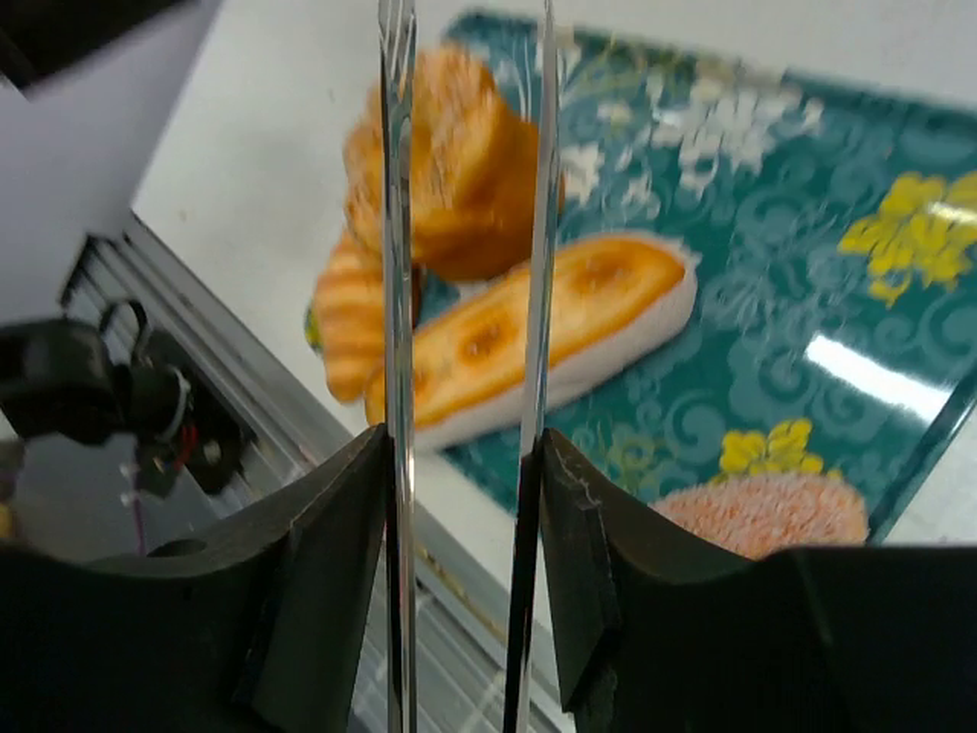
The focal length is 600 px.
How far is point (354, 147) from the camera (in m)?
0.356
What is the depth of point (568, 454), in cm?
12.4
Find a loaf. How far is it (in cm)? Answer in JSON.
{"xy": [622, 286], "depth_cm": 28.4}
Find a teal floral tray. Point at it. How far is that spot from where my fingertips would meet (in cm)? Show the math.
Where the fingertips would meet: at (463, 442), depth ≈ 14.9 cm
Teal floral tray: at (822, 199), depth ≈ 28.3 cm
Ahead = object depth - fingertip depth = 28.3 - 14.9 = 13.4 cm
Right of the fingertips ≈ 16.5 cm
Down from the fingertips ≈ -10.1 cm
Straight-line distance = sqrt(ahead^2 + right^2 + down^2) = sqrt(13.4^2 + 16.5^2 + (-10.1)^2) = 23.5 cm
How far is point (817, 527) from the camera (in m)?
0.230
